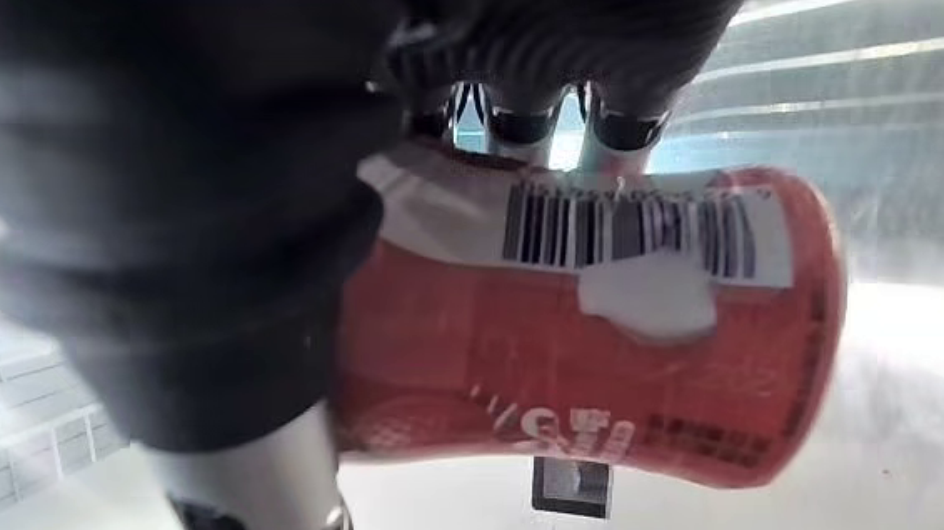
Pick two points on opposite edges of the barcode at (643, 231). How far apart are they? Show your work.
Real size ≈ 4.0 cm
Endpoints: (505, 226), (755, 236)
Size in the image = √((755 - 505)² + (236 - 226)²) = 250 px
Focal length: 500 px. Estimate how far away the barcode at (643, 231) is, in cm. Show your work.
Distance = focal length × real size / size in the image = 500 × 4.0 / 250 = 8.0 cm
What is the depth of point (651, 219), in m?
0.086
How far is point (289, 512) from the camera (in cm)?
7.7
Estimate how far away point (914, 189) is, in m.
0.219
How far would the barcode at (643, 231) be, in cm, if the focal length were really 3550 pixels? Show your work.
Distance = focal length × real size / size in the image = 3550 × 4.0 / 250 = 56.8 cm
